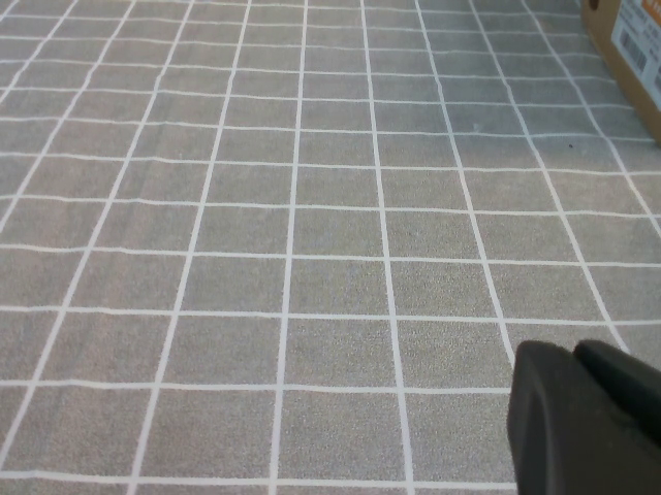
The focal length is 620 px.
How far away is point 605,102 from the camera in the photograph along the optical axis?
42.8cm

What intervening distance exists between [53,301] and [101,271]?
2.5 cm

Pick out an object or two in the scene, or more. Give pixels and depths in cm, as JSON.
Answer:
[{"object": "box", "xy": [630, 53], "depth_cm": 42.8}]

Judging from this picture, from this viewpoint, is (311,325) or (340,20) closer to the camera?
(311,325)

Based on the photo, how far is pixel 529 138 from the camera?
39.1cm

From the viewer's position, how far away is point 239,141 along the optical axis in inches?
14.91

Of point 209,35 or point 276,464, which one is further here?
point 209,35

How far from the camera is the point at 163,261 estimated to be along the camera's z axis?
0.300m

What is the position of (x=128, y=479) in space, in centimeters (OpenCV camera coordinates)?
(-6.9, 7.6, 21.9)

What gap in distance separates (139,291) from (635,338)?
22.0 centimetres

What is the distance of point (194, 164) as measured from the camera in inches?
14.17

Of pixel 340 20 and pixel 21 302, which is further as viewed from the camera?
pixel 340 20

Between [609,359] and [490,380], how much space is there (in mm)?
155

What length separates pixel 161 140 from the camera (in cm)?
37.7

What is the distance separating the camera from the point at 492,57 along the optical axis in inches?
18.70

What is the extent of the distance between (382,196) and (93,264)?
0.153 meters

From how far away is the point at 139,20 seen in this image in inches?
19.78

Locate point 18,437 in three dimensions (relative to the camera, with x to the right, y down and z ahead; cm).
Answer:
(-11.2, 6.4, 23.0)
